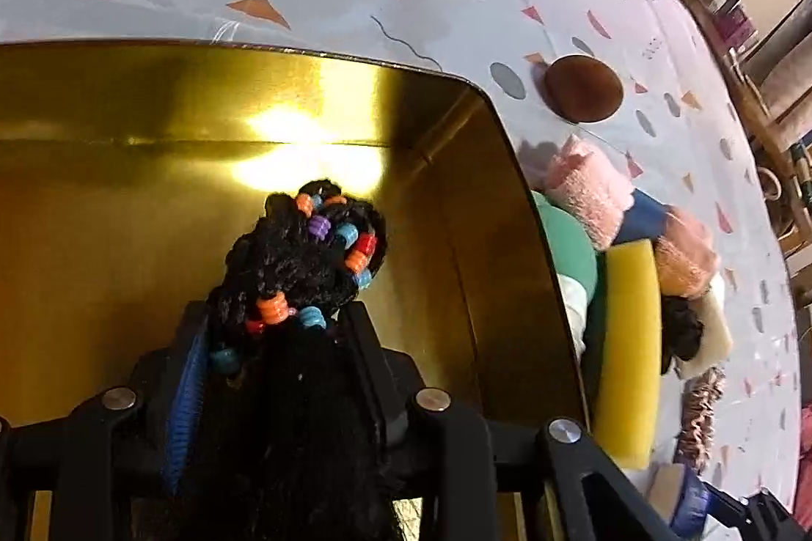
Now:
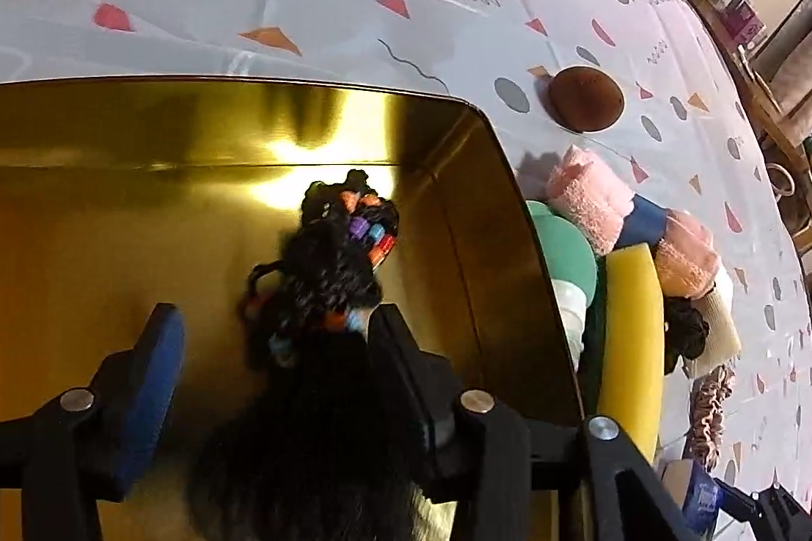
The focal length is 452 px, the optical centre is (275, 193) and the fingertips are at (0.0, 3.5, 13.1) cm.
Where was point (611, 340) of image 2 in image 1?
[611, 338]
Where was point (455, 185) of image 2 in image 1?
[453, 169]
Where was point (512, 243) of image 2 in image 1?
[513, 232]
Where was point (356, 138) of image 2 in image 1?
[347, 115]
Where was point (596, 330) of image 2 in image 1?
[596, 327]
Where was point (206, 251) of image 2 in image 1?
[185, 235]
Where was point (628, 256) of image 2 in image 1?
[628, 252]
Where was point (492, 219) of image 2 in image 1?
[492, 206]
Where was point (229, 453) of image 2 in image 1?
[214, 455]
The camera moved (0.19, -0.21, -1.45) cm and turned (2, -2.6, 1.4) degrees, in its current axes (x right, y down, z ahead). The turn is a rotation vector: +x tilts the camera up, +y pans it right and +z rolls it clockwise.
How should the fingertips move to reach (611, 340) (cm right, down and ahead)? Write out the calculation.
In image 1: (611, 338)
Lens distortion: large, but it has little effect on this depth
Corrected for the turn = (611, 338) rotated by (-2, 2.6, -1.4) degrees = (652, 352)
Disparity in x = 652 - 611 = 41 px
Pixels from centre = 652 - 275 = 377 px
Depth = (focal length * move right - pixels from centre * move ahead) / disparity = (452 * 0.19 - 377 * (-1.45)) / 41 = (85.88 - (-546.65)) / 41 = 632.53 / 41 = 15.4 cm
Right of the camera: about 15.2 cm
Down from the camera: about 6.6 cm
From the fingertips = (right, down, depth) - fingertips = (15.2, 6.6, 15.4) - (0.0, 3.5, 13.1) = (15.2, 3.1, 2.3) cm
Is that point where the fingertips would close? no
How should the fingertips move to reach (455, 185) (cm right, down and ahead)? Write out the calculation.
In image 1: (453, 169)
Lens distortion: small
Corrected for the turn = (453, 169) rotated by (-2, 2.6, -1.4) degrees = (476, 180)
Disparity in x = 476 - 455 = 21 px
Pixels from centre = 476 - 275 = 201 px
Depth = (focal length * move right - pixels from centre * move ahead) / disparity = (452 * 0.19 - 201 * (-1.45)) / 21 = (85.88 - (-291.45)) / 21 = 377.33 / 21 = 18.0 cm
Right of the camera: about 7.6 cm
Down from the camera: about -0.3 cm
From the fingertips = (right, down, depth) - fingertips = (7.6, -0.3, 18.0) - (0.0, 3.5, 13.1) = (7.6, -3.8, 4.9) cm
Is that point where the fingertips would close? no
